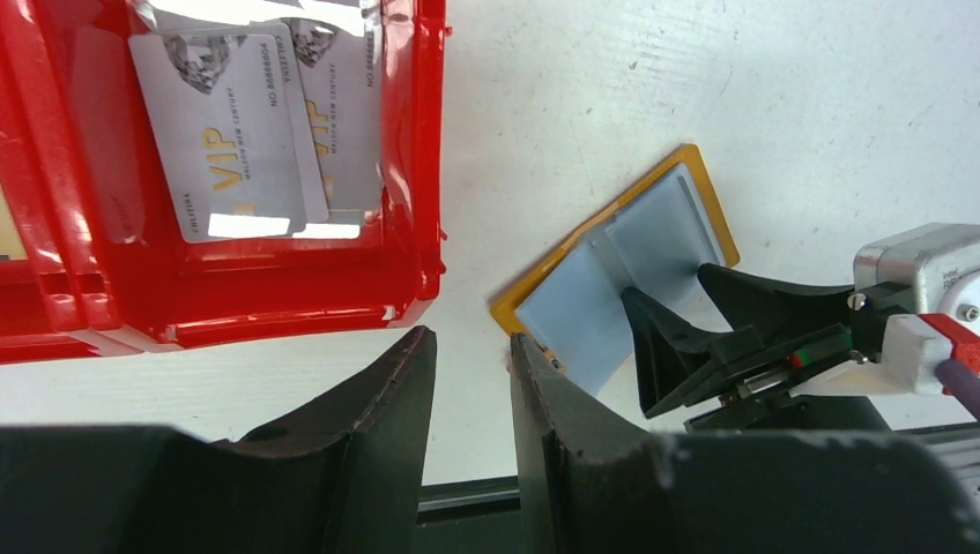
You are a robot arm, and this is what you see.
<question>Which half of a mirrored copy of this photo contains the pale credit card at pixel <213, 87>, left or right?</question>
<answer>right</answer>
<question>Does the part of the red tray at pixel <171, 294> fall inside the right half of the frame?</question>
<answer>no</answer>
